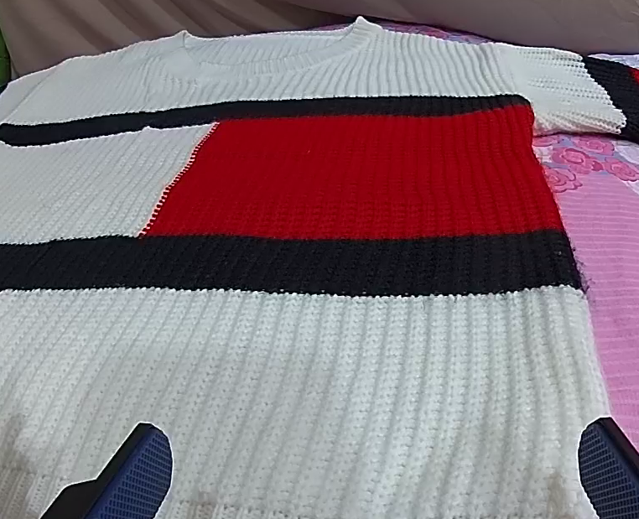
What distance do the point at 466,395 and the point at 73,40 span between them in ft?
2.62

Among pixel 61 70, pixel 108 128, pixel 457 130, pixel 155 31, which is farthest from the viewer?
pixel 155 31

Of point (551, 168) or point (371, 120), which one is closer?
point (551, 168)

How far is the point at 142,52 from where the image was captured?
0.55m

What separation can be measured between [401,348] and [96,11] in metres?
0.74

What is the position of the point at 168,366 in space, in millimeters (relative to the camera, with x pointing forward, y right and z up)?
(190, -58, -40)

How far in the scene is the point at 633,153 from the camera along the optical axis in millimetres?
322

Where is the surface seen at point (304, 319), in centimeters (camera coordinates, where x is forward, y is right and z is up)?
(20.5, -0.6, -2.4)

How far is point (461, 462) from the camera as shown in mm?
146

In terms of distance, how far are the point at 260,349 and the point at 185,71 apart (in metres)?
0.39

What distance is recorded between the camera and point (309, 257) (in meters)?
0.24

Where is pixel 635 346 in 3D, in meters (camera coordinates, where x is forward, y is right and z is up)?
(0.178, 0.127, -0.035)

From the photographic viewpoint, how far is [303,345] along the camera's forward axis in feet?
0.64

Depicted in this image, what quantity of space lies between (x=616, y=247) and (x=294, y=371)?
0.566ft

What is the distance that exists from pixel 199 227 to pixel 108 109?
0.826ft

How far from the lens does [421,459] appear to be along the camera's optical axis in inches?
5.88

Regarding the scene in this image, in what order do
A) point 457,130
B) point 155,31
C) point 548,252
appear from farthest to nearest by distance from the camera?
point 155,31, point 457,130, point 548,252

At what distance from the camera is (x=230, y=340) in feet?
0.65

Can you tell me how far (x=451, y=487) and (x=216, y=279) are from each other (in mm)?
138

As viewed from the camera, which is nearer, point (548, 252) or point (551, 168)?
point (548, 252)

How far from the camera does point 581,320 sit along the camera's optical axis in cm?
18.3

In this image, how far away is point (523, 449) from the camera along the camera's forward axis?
144 millimetres

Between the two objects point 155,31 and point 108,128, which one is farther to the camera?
point 155,31
